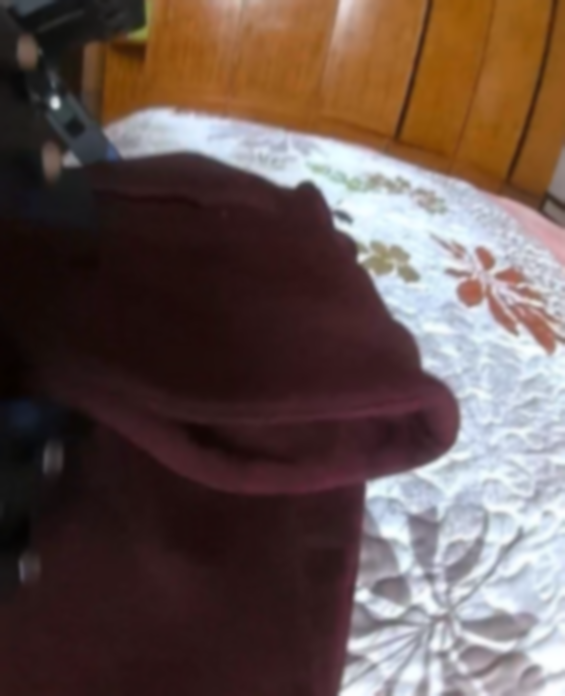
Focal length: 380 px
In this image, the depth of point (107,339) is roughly one hundred three millimetres.
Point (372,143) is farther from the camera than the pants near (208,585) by one thousand four hundred fifty-seven millimetres.
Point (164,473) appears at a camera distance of one hundred six millimetres.
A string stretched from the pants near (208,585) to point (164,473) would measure thirty-seven millimetres.
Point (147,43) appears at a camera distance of one thousand one hundred seventy millimetres.
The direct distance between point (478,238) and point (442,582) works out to three hundred ninety-three millimetres.
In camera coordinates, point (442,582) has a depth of one hundred seventeen millimetres.
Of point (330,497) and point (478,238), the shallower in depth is point (330,497).
